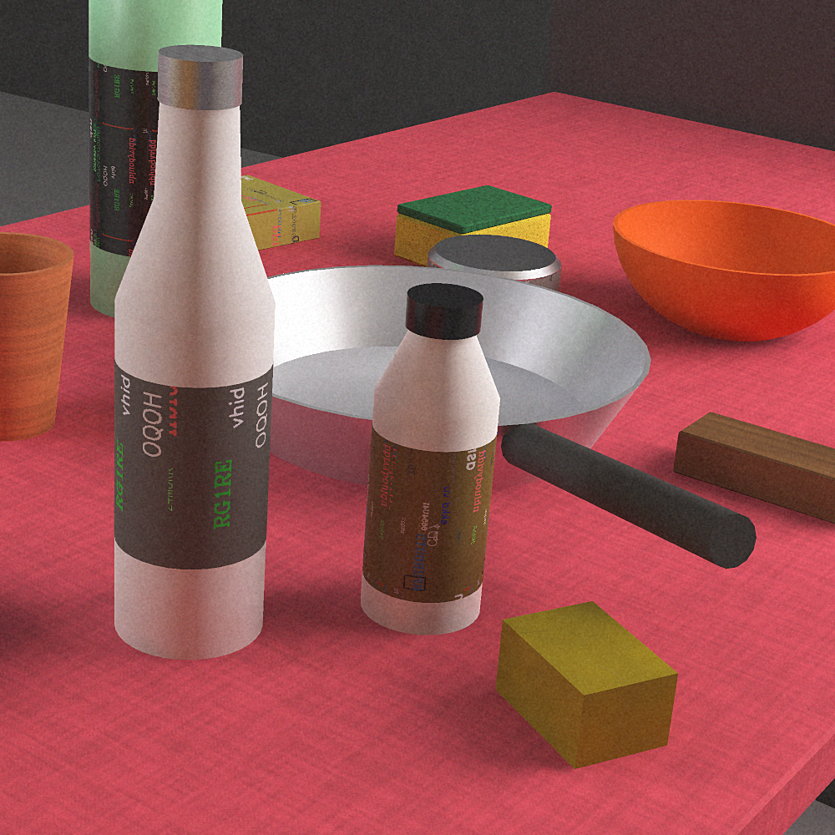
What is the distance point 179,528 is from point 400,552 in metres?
0.09

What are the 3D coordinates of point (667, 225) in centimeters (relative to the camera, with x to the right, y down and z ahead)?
(16.7, -12.8, 112.8)

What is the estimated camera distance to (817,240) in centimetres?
111.1

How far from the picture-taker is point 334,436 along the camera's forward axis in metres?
0.80

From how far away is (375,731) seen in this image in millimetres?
626

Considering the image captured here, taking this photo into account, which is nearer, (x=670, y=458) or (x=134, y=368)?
(x=134, y=368)

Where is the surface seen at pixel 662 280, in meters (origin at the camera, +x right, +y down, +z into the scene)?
(0.148, -0.082, 1.020)

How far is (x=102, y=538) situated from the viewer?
0.75 metres

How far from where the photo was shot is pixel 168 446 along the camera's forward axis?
0.63 m

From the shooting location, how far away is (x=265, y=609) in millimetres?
703

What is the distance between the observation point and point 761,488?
32.88 inches

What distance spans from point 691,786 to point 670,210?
0.59 m

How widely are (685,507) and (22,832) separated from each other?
276 millimetres

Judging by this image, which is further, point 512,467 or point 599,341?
point 599,341

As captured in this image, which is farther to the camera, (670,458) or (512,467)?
(670,458)

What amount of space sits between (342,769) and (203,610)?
92mm

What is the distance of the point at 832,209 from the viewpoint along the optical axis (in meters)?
1.36
